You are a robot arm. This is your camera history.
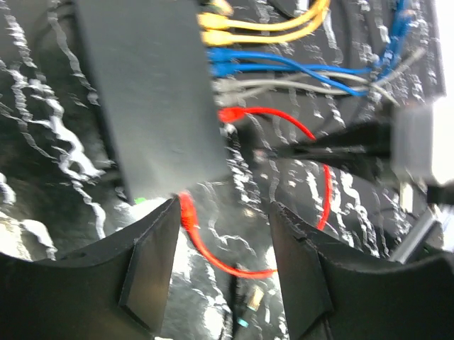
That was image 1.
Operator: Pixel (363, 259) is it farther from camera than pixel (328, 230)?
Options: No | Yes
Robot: No
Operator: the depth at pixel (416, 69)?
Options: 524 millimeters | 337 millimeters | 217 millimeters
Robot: 524 millimeters
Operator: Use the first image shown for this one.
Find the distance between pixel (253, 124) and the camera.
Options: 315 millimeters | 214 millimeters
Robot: 315 millimeters
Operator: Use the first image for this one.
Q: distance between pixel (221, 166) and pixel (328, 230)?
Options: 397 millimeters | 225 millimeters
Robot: 225 millimeters
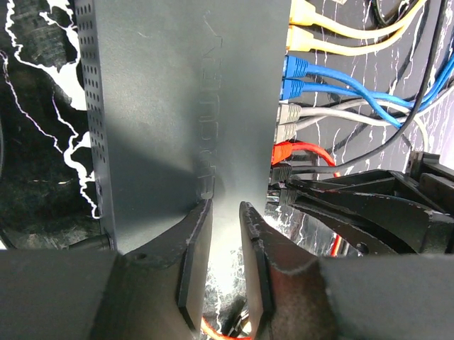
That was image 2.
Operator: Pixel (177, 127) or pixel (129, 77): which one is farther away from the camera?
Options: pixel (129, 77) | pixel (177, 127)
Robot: pixel (177, 127)
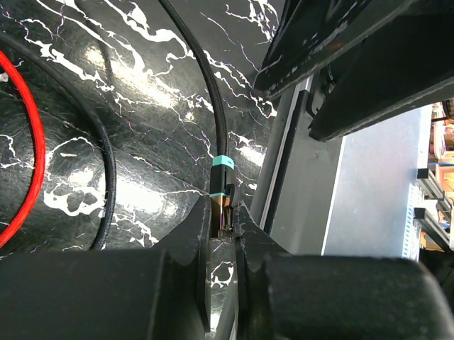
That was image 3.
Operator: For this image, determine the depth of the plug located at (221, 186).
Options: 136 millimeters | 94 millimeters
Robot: 136 millimeters
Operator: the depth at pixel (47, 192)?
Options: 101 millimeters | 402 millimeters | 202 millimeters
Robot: 202 millimeters
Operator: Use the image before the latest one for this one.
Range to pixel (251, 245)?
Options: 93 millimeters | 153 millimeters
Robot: 93 millimeters
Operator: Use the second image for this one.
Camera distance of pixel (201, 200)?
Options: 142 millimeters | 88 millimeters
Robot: 142 millimeters
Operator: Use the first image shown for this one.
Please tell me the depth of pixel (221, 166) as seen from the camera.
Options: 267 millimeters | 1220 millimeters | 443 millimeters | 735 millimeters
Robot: 267 millimeters
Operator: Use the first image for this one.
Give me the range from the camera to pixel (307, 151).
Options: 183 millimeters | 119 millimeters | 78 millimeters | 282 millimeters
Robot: 282 millimeters
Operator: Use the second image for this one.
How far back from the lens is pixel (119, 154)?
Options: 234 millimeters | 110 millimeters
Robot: 110 millimeters
